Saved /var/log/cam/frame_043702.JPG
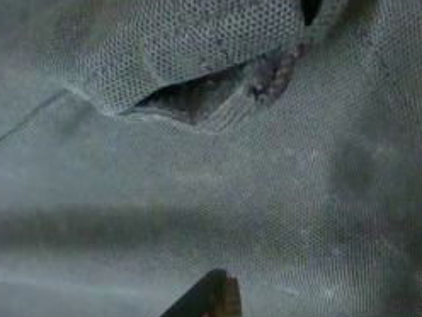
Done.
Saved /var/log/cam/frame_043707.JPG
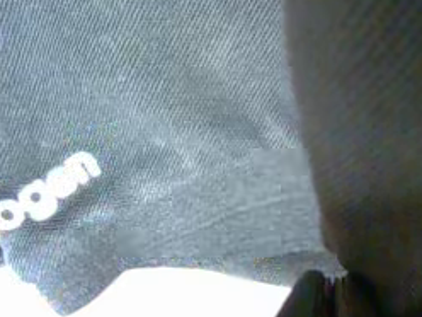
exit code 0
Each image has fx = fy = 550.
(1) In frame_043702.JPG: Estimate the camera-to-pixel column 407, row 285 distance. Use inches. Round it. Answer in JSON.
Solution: {"answer_in": 5}
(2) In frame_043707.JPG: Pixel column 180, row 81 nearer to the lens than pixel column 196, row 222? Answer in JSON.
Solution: {"answer": true}
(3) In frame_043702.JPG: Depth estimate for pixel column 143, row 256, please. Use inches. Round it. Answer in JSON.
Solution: {"answer_in": 7}
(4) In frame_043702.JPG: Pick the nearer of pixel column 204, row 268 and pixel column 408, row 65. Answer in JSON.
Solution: {"answer": "pixel column 408, row 65"}
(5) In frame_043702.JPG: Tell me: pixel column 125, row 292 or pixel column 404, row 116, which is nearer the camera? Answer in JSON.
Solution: {"answer": "pixel column 404, row 116"}
